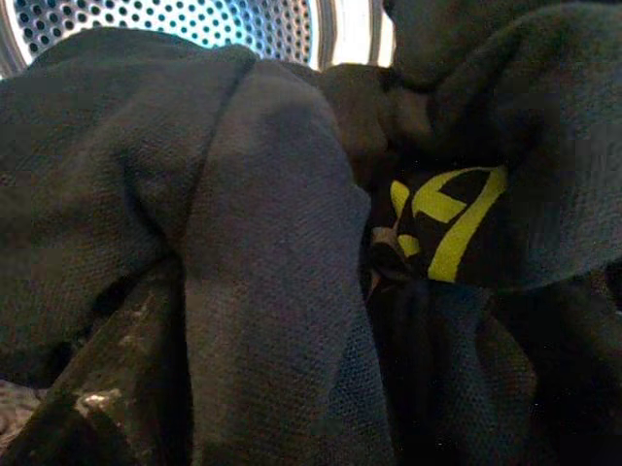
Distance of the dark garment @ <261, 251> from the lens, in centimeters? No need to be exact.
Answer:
6
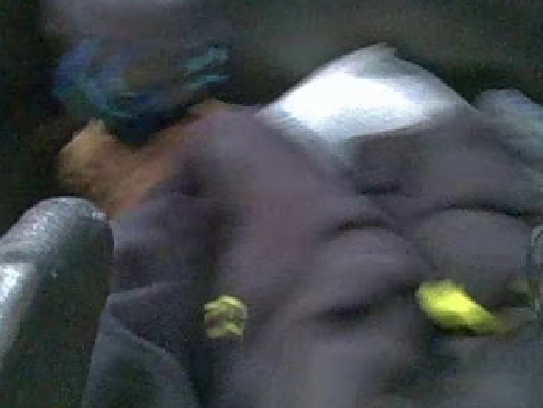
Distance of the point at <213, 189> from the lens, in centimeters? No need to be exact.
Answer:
25
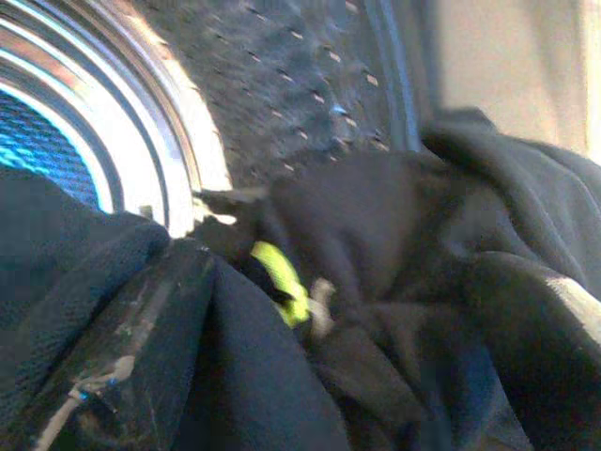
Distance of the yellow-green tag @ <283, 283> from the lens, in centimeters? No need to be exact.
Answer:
12
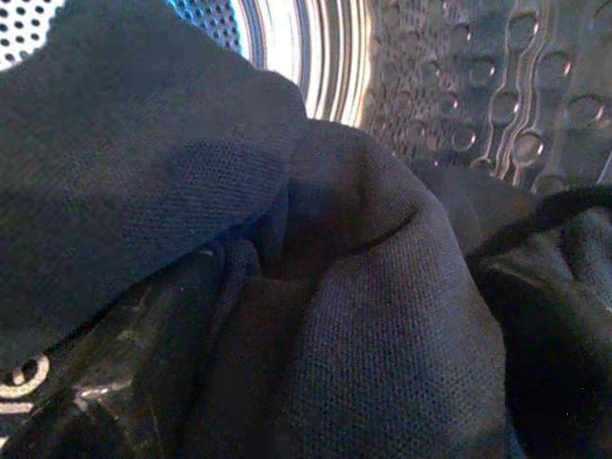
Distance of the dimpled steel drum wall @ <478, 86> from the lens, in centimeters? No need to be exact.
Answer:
32
